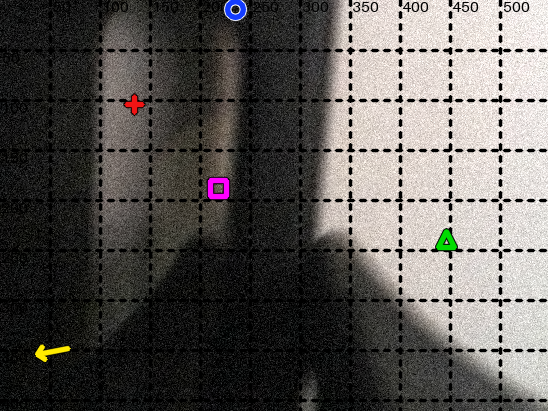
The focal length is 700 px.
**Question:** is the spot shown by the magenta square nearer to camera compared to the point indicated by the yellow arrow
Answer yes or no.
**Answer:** No

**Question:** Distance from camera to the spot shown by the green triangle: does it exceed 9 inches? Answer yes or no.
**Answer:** No

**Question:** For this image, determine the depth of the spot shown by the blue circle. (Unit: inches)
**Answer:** Approximately 3.6 inches.

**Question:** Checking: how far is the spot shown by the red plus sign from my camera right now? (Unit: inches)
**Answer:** About 5.2 inches.

